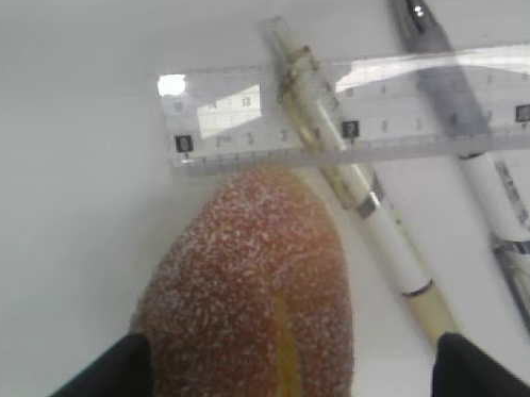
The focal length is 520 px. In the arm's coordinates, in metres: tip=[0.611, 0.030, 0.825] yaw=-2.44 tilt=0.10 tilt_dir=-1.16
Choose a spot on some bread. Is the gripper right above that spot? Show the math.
Bread: pixel (252, 349)
Spot straight below the gripper: (294, 373)
Gap right in the image ~ -0.009 m
Gap up in the image ~ 0.009 m
Image right, in the arm's axes = (cos(yaw), sin(yaw)) = (cos(-2.44), sin(-2.44)) = (-0.764, -0.645)
Image up, in the arm's axes = (-sin(yaw), cos(yaw)) = (0.645, -0.764)
Move = gap right * image right + gap up * image up = -0.009 * (-0.764, -0.645) + 0.009 * (0.645, -0.764) = (0.013, -0.001) m
New position = tip + move = (0.611, 0.030) + (0.013, -0.001) = (0.624, 0.029) m
Length of the move = sqrt(0.013**2 + (-0.001)**2) = 0.013 m
Lined up (within 0.02 m)? 0.013 < 0.02, so yes
